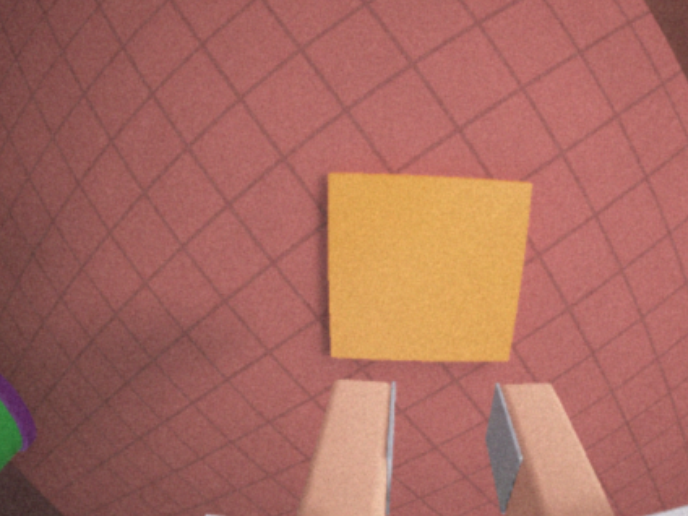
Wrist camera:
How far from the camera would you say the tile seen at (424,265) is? around 19.7 cm
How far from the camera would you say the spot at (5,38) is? around 19.7 cm
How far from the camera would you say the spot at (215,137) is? around 20.0 cm
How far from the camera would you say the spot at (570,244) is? around 19.1 cm
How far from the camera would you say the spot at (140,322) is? around 24.1 cm
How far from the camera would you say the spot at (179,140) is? around 20.3 cm
